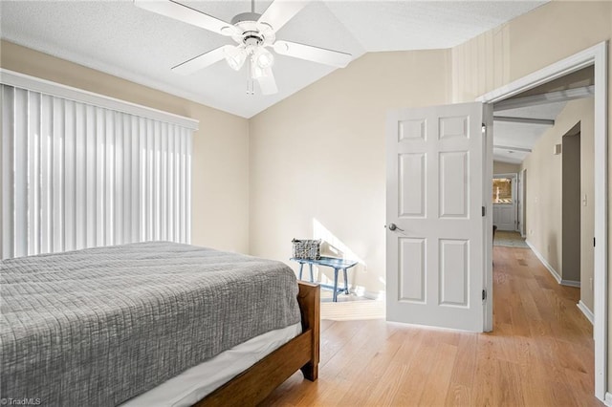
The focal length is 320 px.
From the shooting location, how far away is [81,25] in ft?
8.29

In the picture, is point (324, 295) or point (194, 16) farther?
point (324, 295)

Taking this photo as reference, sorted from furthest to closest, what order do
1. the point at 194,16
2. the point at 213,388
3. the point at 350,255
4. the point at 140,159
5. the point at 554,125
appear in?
1. the point at 554,125
2. the point at 350,255
3. the point at 140,159
4. the point at 194,16
5. the point at 213,388

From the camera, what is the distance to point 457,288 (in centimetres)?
287

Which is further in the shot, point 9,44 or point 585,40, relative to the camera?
point 9,44

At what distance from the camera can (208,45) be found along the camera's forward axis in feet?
9.93

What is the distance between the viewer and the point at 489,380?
2084mm

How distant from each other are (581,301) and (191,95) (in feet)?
16.2

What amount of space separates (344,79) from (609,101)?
2700 millimetres

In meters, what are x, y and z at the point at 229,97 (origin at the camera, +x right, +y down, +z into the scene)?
(-1.00, -1.37, 4.16)

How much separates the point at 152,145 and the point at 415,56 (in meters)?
3.07

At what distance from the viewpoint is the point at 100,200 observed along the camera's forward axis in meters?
3.08

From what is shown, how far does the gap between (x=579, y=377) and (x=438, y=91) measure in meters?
2.72

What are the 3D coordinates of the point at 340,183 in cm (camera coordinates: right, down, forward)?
(45, -25, 412)

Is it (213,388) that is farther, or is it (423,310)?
(423,310)

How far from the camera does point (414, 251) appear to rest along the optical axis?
3.00 metres

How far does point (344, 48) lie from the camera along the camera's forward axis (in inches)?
141

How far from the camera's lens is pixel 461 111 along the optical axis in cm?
286

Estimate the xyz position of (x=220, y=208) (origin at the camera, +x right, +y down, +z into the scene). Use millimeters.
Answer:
(-1182, 73, 4441)

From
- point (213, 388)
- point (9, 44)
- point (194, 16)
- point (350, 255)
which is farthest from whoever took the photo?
point (350, 255)

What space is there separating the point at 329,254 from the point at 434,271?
61.1 inches

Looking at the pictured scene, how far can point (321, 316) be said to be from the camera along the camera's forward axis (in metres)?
3.23

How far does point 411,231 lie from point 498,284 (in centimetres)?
229
